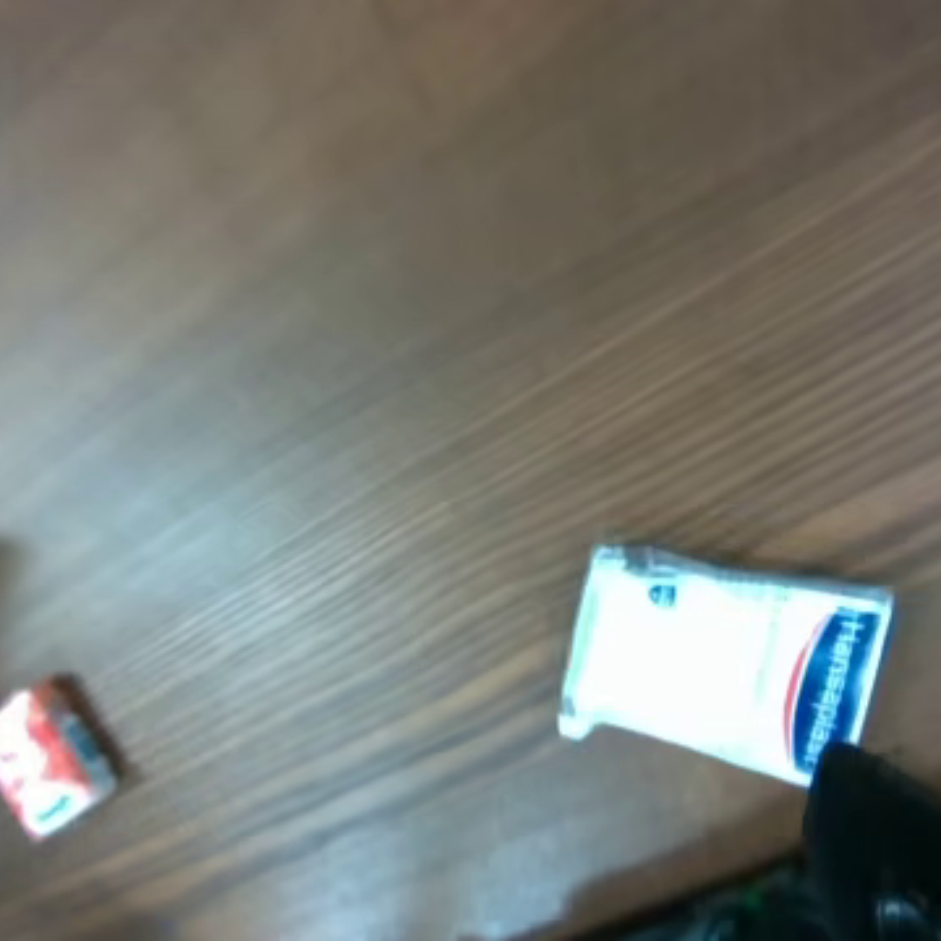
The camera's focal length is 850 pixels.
the small red packet seen at 48,761 offset left or right: 190 mm left
the small red packet seen at 48,761 distance along gripper axis: 274 mm
